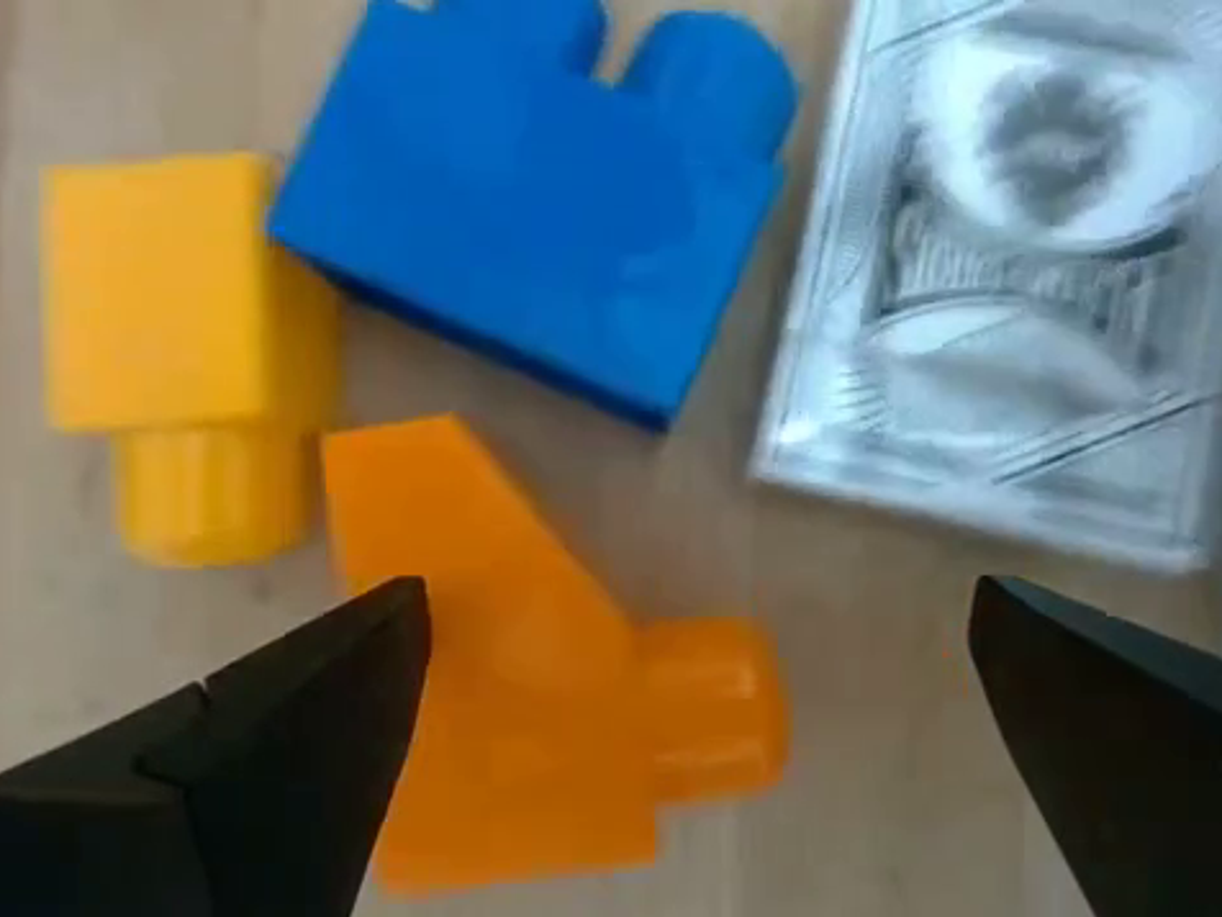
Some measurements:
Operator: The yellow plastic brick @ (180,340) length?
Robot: approximately 5.9 cm
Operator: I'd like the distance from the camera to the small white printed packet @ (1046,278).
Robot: approximately 12.2 cm
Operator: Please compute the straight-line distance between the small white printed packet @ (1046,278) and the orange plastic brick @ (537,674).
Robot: approximately 9.3 cm
